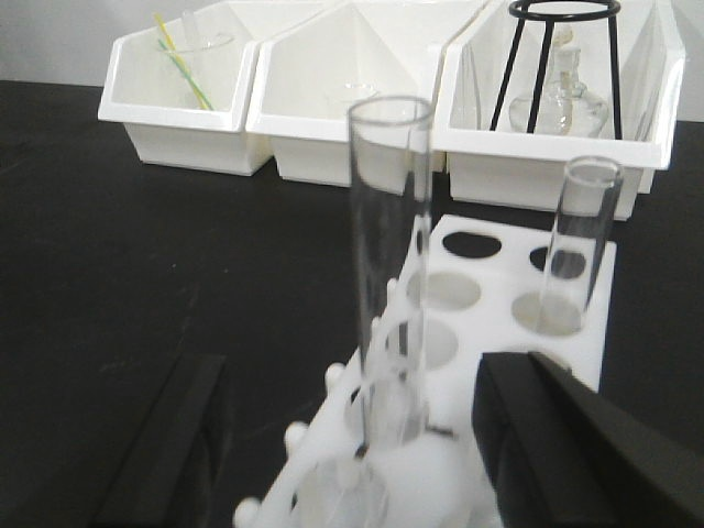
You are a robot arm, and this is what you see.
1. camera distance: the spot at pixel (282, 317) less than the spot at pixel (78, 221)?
yep
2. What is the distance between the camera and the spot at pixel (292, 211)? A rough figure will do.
The camera is 45 cm from the spot at pixel (292, 211).
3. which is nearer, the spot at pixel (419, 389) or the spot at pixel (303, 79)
The nearer one is the spot at pixel (419, 389).
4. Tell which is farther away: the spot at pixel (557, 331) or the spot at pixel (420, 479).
The spot at pixel (557, 331), I'd say.
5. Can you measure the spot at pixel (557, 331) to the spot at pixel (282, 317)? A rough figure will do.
~20 cm
